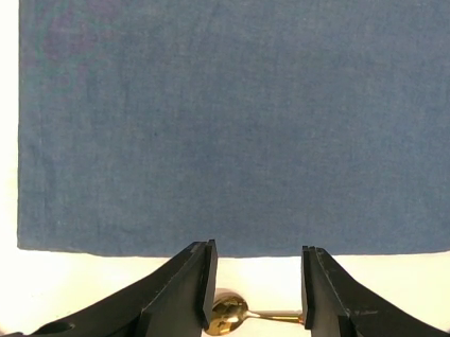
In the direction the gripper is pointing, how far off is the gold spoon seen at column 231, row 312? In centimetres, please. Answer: 8 centimetres
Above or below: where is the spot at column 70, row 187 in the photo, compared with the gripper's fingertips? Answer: above
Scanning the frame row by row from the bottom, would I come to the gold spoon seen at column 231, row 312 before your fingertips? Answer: yes
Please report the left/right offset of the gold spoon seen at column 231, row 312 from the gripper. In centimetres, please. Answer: 3 centimetres to the left
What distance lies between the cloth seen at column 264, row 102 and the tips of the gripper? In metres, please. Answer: 0.20 metres
